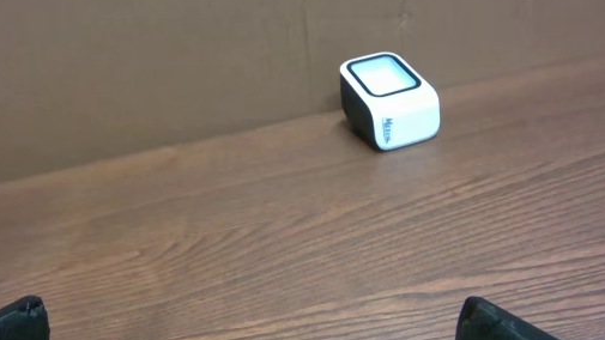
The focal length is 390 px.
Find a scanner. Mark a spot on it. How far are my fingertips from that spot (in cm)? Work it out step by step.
Where the fingertips would meet: pixel (241, 318), depth ≈ 9.5 cm
Scanner: pixel (388, 102), depth ≈ 46.3 cm
Ahead = object depth - fingertip depth = 46.3 - 9.5 = 36.8 cm
Right of the fingertips ≈ 17.2 cm
Down from the fingertips ≈ -12.7 cm
Straight-line distance = √(ahead² + right² + down²) = √(36.8² + 17.2² + (-12.7)²) = 42.6 cm
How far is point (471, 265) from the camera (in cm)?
31.0
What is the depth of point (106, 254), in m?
0.409
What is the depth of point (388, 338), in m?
0.268
